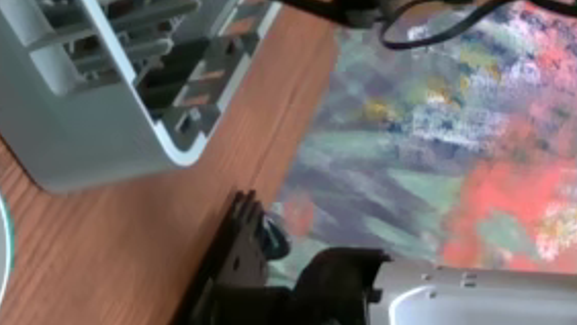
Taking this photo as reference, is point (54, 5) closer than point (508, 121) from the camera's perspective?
Yes

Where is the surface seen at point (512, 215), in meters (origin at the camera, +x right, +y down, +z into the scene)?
(0.375, 0.091, 1.123)

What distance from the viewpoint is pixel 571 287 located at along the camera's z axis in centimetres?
44.1

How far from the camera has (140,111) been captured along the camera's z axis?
36.8 centimetres

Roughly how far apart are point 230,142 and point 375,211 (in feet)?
1.878

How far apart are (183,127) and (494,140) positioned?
75.3 centimetres

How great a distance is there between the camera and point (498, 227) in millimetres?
1141

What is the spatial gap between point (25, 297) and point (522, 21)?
0.808 metres

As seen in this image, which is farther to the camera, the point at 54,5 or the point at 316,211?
the point at 316,211

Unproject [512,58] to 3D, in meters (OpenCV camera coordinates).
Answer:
(0.329, -0.152, 1.002)

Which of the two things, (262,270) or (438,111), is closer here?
(262,270)

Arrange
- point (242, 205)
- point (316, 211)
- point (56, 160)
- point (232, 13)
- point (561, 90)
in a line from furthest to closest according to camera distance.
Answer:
1. point (316, 211)
2. point (561, 90)
3. point (242, 205)
4. point (232, 13)
5. point (56, 160)

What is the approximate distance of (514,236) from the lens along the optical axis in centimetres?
114.0

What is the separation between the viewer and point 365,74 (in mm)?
1066

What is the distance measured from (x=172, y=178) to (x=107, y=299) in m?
0.129

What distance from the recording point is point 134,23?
0.491 meters

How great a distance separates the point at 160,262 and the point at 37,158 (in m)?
0.158

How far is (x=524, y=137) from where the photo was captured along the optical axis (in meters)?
1.059

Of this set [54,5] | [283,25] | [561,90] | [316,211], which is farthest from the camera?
[316,211]

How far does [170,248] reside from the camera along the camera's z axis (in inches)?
21.32

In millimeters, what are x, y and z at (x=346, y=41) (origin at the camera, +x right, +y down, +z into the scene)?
(88, -182, 1036)

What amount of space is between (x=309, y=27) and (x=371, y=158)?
30.9 centimetres

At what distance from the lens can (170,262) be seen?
53.9cm
